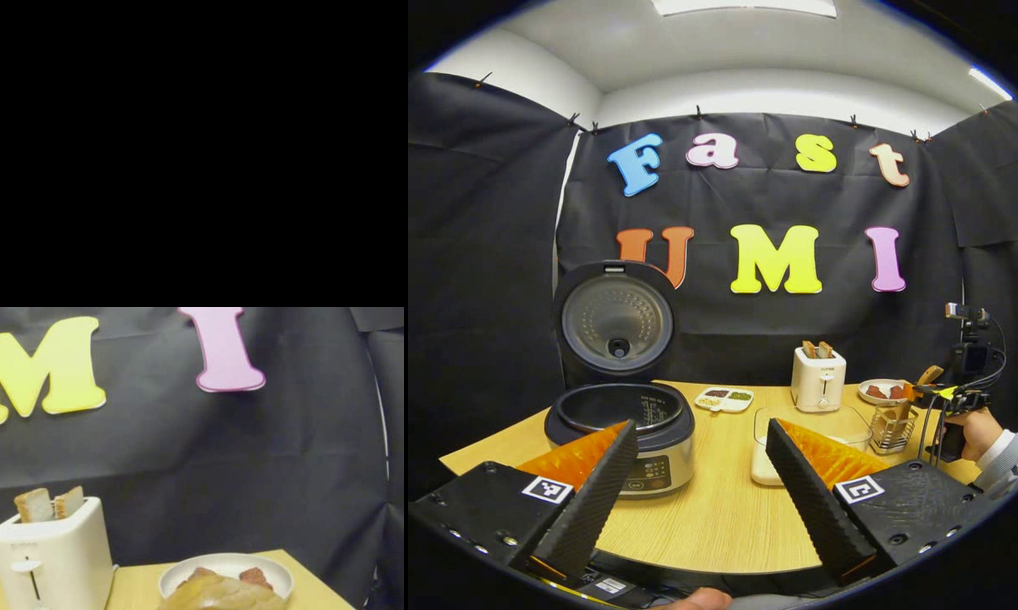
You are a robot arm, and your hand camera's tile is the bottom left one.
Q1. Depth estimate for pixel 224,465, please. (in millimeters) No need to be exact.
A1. 672 millimeters

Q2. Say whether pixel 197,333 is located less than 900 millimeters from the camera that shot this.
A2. yes

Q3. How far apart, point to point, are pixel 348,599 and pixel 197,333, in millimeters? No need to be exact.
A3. 914 millimeters

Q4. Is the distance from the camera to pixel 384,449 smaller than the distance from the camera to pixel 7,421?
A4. no

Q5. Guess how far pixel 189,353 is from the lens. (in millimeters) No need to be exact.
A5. 676 millimeters

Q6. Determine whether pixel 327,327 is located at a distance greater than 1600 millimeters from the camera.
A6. no

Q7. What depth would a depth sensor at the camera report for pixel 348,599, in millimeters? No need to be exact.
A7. 738 millimeters

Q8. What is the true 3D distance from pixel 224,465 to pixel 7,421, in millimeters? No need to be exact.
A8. 512 millimeters

